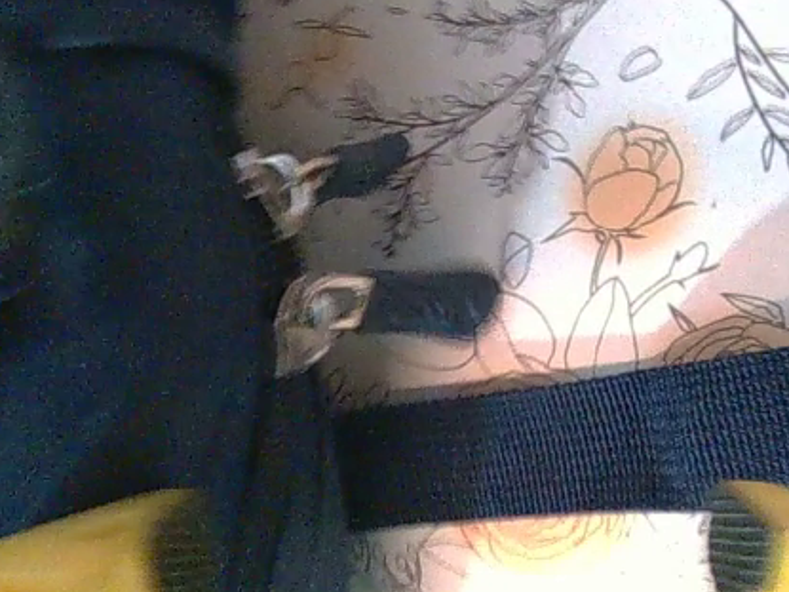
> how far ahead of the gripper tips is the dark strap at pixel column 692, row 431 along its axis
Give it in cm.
approx. 2.8 centimeters
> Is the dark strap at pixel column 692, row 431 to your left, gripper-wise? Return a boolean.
false
